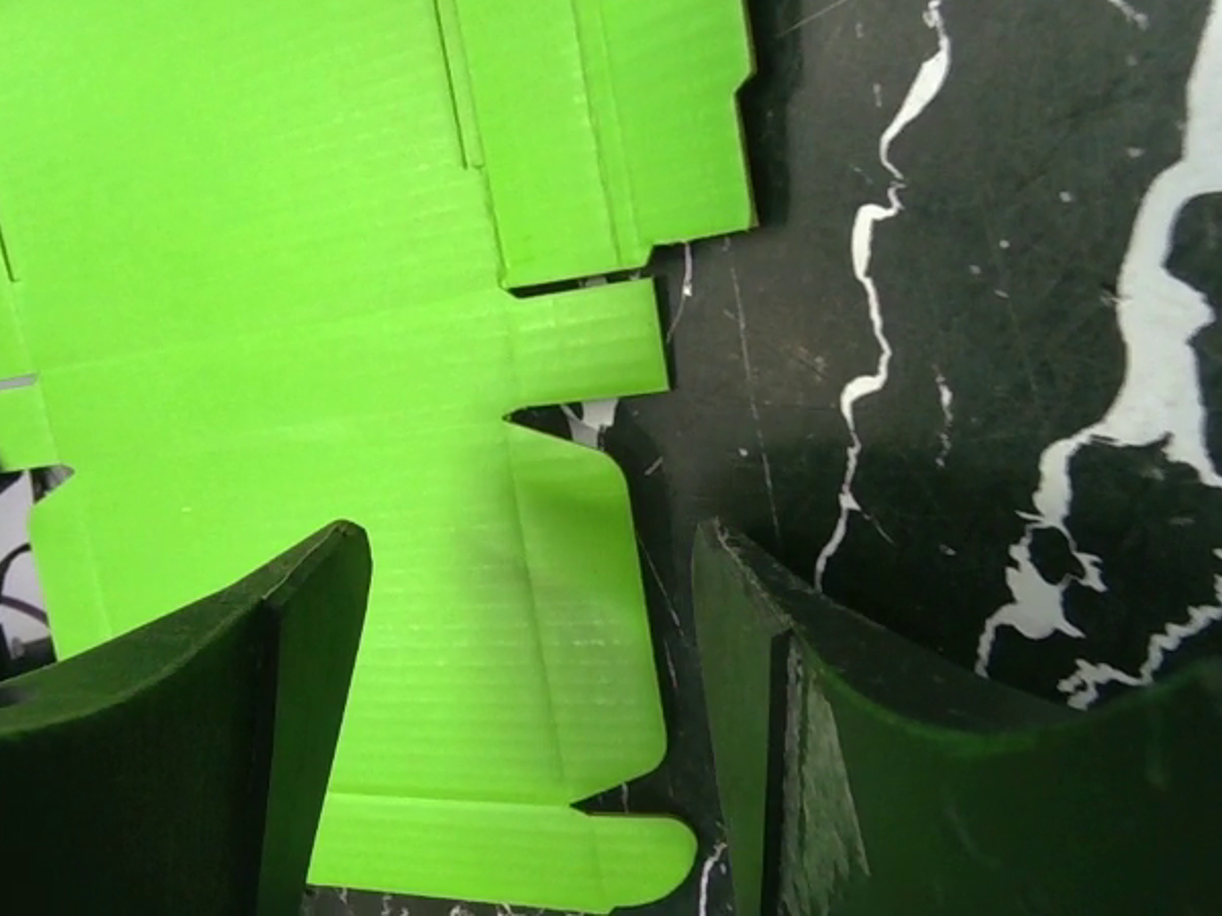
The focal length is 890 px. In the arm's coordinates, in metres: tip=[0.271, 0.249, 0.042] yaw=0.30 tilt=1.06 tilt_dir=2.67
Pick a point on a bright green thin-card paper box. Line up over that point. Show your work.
Bright green thin-card paper box: at (223, 160)
Going straight down, the gripper lands at: (619, 515)
Error right in the image ≈ -0.072 m
Error up in the image ≈ 0.065 m
Image right, in the arm's axes = (cos(yaw), sin(yaw)) = (cos(0.30), sin(0.30)) = (0.955, 0.296)
Image up, in the arm's axes = (-sin(yaw), cos(yaw)) = (-0.296, 0.955)
Move = error right × image right + error up × image up = -0.072 × (0.955, 0.296) + 0.065 × (-0.296, 0.955) = (-0.088, 0.041) m
Goal = tip + move = (0.271, 0.249) + (-0.088, 0.041) = (0.183, 0.290) m
Distance to move = √((-0.088)² + 0.041²) = 0.097 m
Lined up before the move (within 0.02 m)? 0.097 ≥ 0.02, so no
